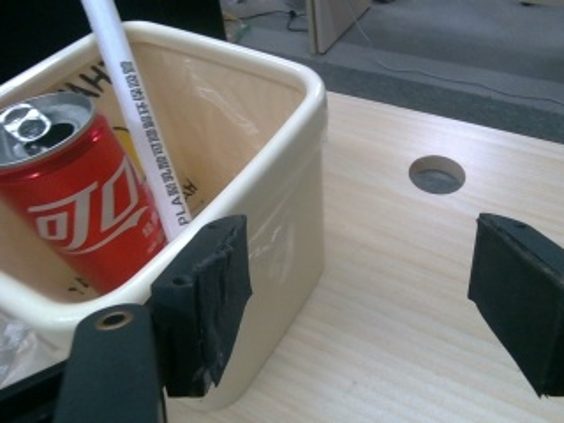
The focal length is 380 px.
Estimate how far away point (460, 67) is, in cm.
157.4
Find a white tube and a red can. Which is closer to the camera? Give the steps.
White tube: at (115, 53), depth ≈ 21.0 cm
Red can: at (41, 152), depth ≈ 15.9 cm
Compare the depths: 15.9 < 21.0
Answer: red can
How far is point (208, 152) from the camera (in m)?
0.277
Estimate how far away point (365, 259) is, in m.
0.290
